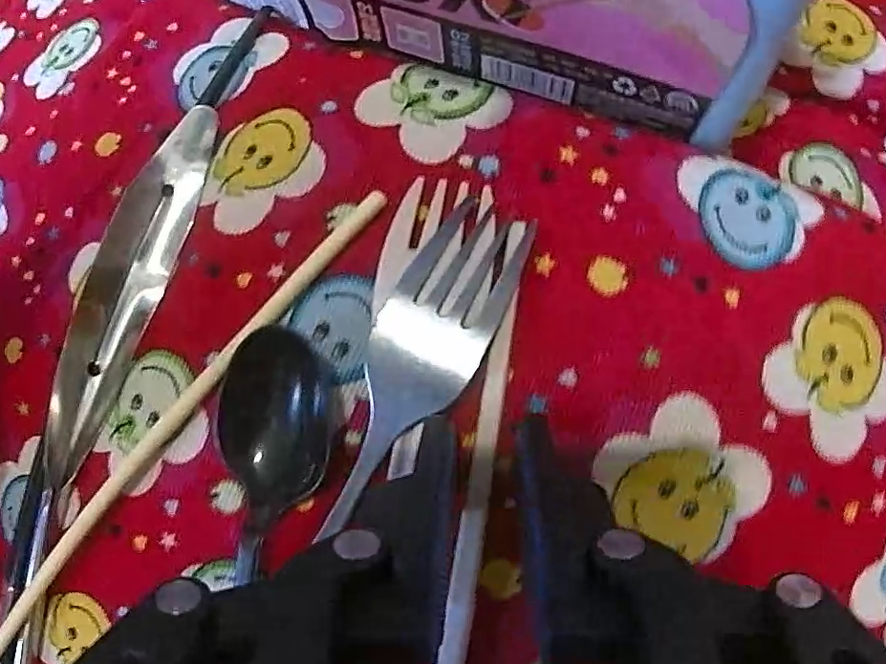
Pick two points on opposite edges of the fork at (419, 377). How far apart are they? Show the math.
Real span ≈ 2.3 cm
Endpoints: (366, 351), (459, 397)
Span in the image = sqrt((459 - 366)^2 + (397 - 351)^2) = 104 px
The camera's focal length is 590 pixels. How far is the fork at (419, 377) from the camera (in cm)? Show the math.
Distance = focal length * real span / span in the image = 590 * 2.3 / 104 = 13.0 cm
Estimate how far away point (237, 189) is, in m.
0.149
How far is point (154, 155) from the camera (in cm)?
15.0
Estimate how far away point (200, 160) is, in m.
0.152
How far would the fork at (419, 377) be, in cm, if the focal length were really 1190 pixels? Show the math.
Distance = focal length * real span / span in the image = 1190 * 2.3 / 104 = 26.3 cm
